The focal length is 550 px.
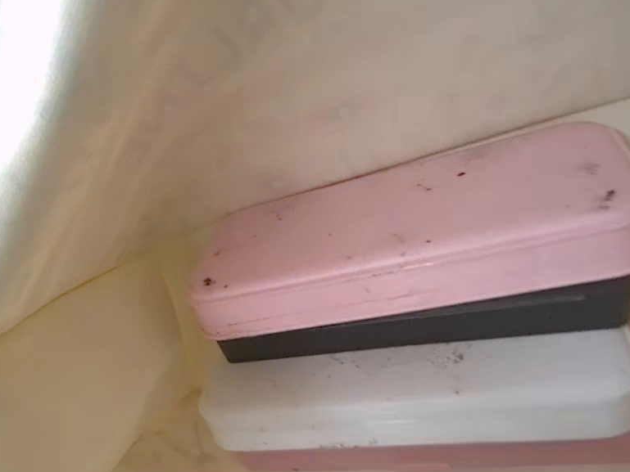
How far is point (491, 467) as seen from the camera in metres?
0.242

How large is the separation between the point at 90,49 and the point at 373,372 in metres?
0.177

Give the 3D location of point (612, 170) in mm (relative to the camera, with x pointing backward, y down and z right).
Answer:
(-216, -19, 97)

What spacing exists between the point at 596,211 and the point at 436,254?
0.049 metres

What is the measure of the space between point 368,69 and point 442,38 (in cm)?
2.6

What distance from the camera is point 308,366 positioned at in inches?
10.15

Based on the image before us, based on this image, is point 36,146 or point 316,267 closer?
point 36,146

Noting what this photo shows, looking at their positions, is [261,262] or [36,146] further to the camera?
[261,262]

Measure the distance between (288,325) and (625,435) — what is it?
5.20 inches

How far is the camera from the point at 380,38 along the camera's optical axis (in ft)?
0.681

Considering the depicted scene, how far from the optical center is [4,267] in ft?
0.387

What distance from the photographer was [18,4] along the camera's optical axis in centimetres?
10.0

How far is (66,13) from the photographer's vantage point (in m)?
0.102

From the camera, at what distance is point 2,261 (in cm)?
11.6

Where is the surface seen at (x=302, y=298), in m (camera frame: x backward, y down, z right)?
(-0.235, 0.025, -0.007)

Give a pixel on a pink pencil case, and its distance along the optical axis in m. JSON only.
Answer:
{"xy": [426, 242], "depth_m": 0.218}

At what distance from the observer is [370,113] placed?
9.44 inches

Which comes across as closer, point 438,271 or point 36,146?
point 36,146
